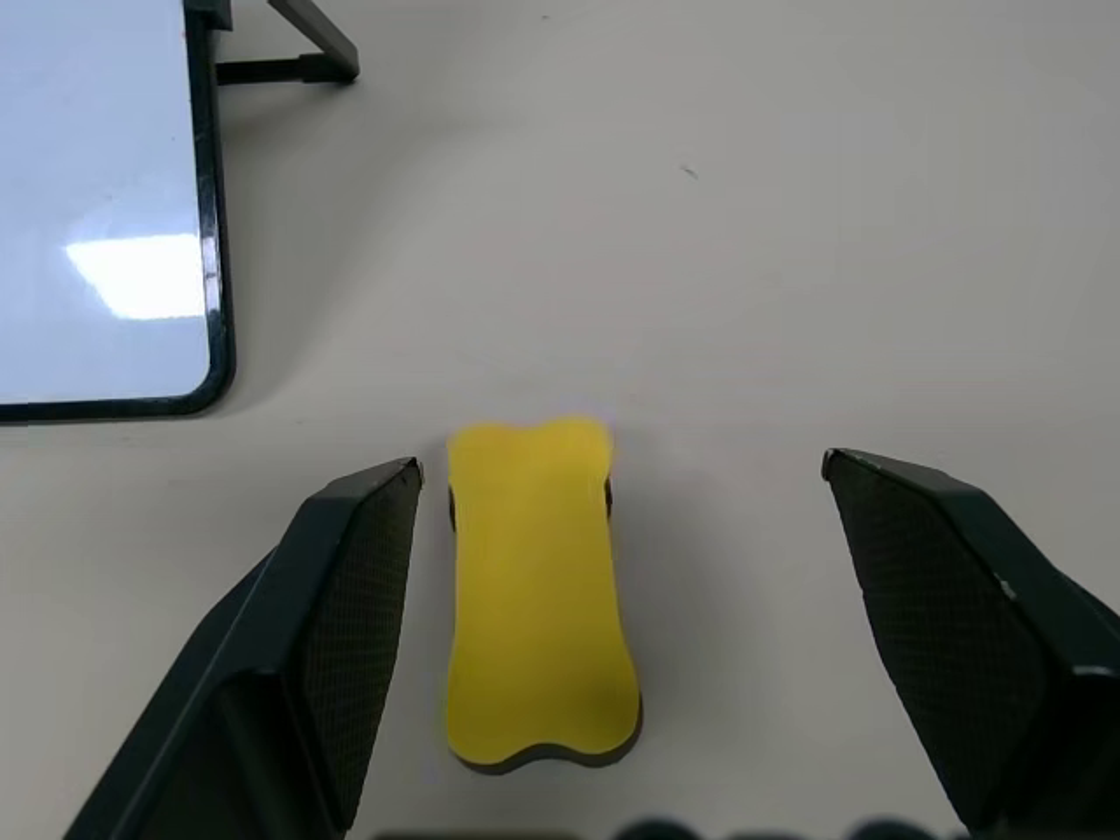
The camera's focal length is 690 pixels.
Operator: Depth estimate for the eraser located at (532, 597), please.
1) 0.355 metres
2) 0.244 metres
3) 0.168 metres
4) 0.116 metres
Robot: 4
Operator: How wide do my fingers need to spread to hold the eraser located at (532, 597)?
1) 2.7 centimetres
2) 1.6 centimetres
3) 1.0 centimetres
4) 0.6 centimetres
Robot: 1
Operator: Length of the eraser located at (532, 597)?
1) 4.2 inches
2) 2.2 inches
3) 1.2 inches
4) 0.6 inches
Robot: 2
